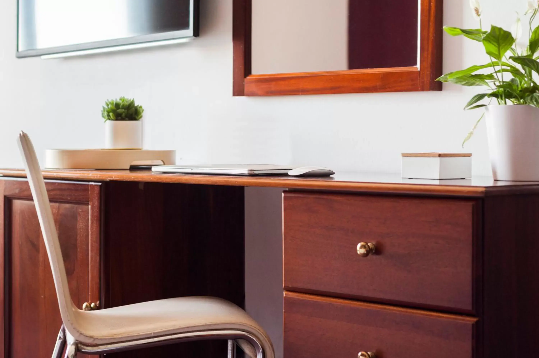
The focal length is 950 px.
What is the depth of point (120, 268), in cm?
219.4
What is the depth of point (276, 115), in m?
2.530
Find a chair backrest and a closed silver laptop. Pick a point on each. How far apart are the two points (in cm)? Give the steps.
Chair backrest: at (49, 232), depth: about 184.9 cm
Closed silver laptop: at (227, 169), depth: about 203.5 cm
Offset in the image plane: about 35.9 cm
Depth offset = 203.5 - 184.9 = 18.6 cm
Straight-line distance = sqrt(offset in the image plane^2 + depth offset^2) = sqrt(35.9^2 + 18.6^2) = 40.4 cm
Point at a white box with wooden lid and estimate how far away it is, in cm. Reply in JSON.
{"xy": [436, 165], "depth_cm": 184.4}
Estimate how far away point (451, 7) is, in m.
2.220
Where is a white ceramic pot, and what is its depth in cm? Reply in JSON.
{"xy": [123, 135], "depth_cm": 249.1}
